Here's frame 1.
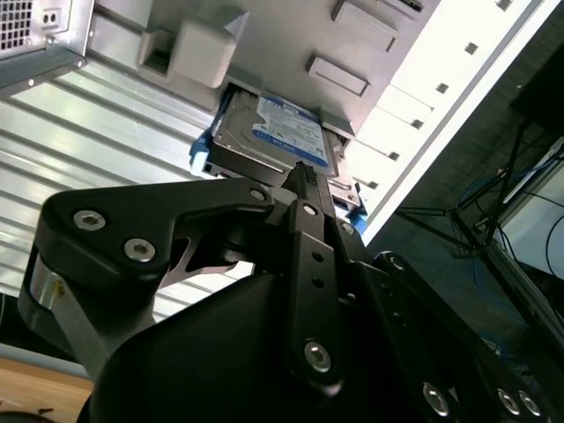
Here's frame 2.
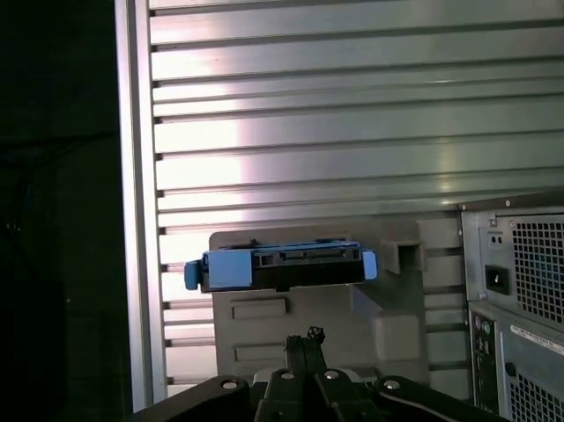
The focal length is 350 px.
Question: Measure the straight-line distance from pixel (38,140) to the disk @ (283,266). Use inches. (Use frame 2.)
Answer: 49 inches

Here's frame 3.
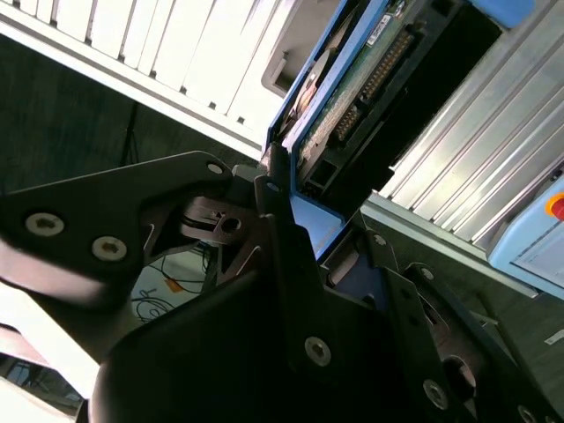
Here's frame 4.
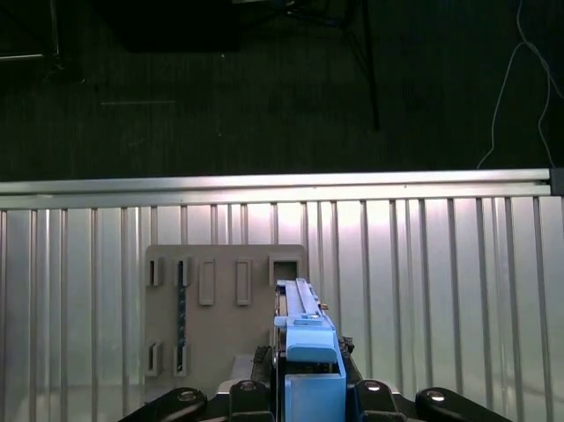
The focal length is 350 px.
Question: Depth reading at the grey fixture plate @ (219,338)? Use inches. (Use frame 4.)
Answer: 17 inches

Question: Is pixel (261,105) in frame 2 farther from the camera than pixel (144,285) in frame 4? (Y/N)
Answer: N

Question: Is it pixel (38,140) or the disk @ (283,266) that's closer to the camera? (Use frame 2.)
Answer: the disk @ (283,266)

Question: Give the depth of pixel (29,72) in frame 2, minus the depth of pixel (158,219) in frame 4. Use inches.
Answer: 29 inches

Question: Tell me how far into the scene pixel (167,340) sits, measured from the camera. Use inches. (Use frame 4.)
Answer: 17 inches

